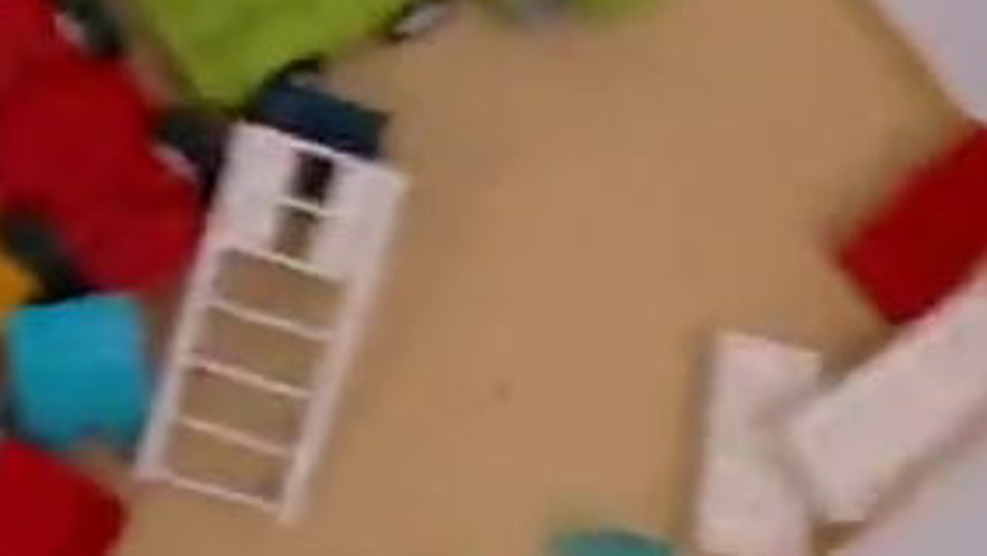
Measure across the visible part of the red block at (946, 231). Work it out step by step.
Actual size ≈ 3.2 cm
Edge pixels: (904, 187), (977, 263)
Apparent size = √((977 - 904)² + (263 - 187)²) = 105 px
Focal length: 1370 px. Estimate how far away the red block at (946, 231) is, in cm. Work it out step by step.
Distance from the camera = focal length × actual size / apparent size = 1370 × 3.2 / 105 = 41.8 cm
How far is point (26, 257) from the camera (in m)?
0.36
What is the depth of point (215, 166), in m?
0.38
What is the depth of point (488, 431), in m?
0.39
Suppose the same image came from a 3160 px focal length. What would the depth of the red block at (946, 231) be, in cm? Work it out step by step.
Distance from the camera = focal length × actual size / apparent size = 3160 × 3.2 / 105 = 96.3 cm
